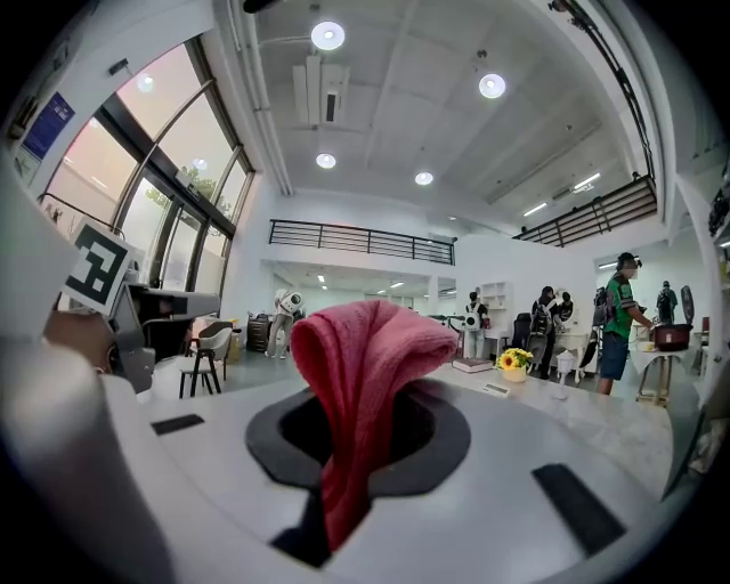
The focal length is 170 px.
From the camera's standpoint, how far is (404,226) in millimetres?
5336

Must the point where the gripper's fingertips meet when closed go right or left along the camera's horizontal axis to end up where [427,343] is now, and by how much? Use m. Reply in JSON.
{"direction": "right", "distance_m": 0.039}

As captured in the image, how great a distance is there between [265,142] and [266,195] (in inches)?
57.98

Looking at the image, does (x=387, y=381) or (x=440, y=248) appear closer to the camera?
(x=387, y=381)

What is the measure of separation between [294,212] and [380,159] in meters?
3.100

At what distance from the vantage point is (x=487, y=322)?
11.995 feet

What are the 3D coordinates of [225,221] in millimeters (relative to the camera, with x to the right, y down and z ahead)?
(-2965, -1355, 3024)

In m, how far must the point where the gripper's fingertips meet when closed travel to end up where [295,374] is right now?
2.887

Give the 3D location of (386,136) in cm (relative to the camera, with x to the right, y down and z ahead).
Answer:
(61.9, -399.9, 379.4)

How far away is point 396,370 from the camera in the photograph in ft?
0.252

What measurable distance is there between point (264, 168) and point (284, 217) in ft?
5.157

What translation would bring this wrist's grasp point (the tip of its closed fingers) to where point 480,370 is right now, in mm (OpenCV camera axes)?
(711, 459, 751)

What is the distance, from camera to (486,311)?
345.0cm

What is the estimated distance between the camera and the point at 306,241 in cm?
483.8

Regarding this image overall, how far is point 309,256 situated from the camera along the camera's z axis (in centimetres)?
472.0

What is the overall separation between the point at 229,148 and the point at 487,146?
6.511 metres

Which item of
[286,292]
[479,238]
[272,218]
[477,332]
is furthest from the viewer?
[272,218]

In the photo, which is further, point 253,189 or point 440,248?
point 440,248

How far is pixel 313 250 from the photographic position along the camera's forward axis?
4.757 metres

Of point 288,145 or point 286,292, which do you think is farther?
point 288,145

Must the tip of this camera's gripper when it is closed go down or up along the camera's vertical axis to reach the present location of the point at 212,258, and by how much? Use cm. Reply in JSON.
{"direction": "up", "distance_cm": 60.6}

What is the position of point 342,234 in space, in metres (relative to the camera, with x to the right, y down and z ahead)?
(-0.608, -1.506, 5.034)

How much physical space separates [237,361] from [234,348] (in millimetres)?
262

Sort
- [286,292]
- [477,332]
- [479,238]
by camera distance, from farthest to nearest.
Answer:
1. [479,238]
2. [477,332]
3. [286,292]

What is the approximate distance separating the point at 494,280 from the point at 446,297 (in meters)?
2.024

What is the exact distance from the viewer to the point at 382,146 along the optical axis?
411.5 centimetres

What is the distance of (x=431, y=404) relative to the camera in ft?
0.211
